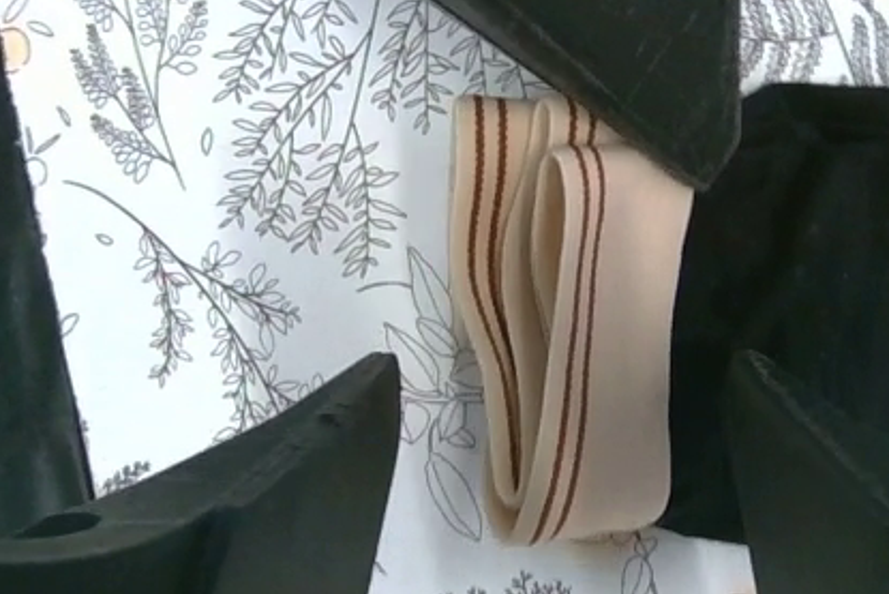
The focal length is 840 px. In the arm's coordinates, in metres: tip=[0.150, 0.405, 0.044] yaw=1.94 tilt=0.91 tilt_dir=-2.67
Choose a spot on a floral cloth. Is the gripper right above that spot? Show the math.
Floral cloth: pixel (234, 88)
Going straight down, the gripper lands at: (562, 372)
Error right in the picture ≈ -0.078 m
Error up in the picture ≈ 0.060 m
Picture right, in the arm's axes = (cos(yaw), sin(yaw)) = (cos(1.94), sin(1.94)) = (-0.361, 0.933)
Picture up, in the arm's axes = (-sin(yaw), cos(yaw)) = (-0.933, -0.361)
Move = error right · picture right + error up · picture up = -0.078 · (-0.361, 0.933) + 0.060 · (-0.933, -0.361) = (-0.028, -0.094) m
New position = tip + move = (0.150, 0.405) + (-0.028, -0.094) = (0.122, 0.311) m
Distance to move = √((-0.028)² + (-0.094)²) = 0.098 m
Lined up (within 0.02 m)? 0.098 ≥ 0.02, so no
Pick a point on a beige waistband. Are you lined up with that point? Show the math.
Beige waistband: pixel (566, 221)
Going straight down, the gripper lands at: (562, 372)
Error right in the picture ≈ 0.002 m
Error up in the picture ≈ 0.026 m
Picture right, in the arm's axes = (cos(yaw), sin(yaw)) = (cos(1.94), sin(1.94)) = (-0.361, 0.933)
Picture up, in the arm's axes = (-sin(yaw), cos(yaw)) = (-0.933, -0.361)
Move = error right · picture right + error up · picture up = 0.002 · (-0.361, 0.933) + 0.026 · (-0.933, -0.361) = (-0.025, -0.008) m
New position = tip + move = (0.150, 0.405) + (-0.025, -0.008) = (0.125, 0.397) m
Distance to move = √((-0.025)² + (-0.008)²) = 0.026 m
Lined up (within 0.02 m)? 0.026 ≥ 0.02, so no
